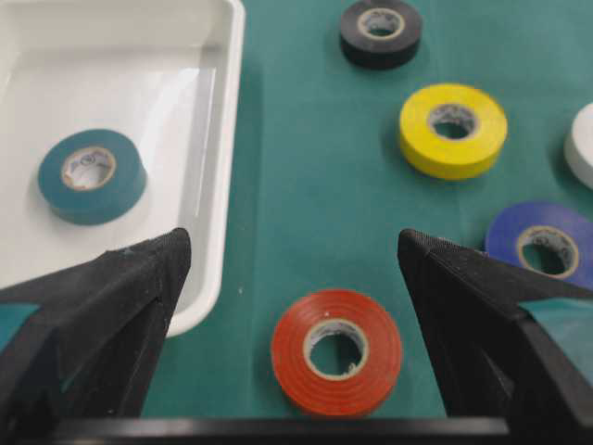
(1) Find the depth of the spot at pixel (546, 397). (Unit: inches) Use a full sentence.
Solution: The z-distance from the camera to the spot at pixel (546, 397) is 3.5 in.
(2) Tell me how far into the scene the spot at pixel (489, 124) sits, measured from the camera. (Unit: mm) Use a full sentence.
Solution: The depth of the spot at pixel (489, 124) is 415 mm.
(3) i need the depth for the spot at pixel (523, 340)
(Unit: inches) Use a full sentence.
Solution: From the viewpoint of this photo, the spot at pixel (523, 340) is 3.7 in away.
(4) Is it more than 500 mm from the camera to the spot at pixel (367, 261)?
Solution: No
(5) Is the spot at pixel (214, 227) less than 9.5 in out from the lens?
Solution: No
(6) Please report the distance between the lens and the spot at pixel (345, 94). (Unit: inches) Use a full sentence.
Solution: The camera sees the spot at pixel (345, 94) at a depth of 18.2 in.
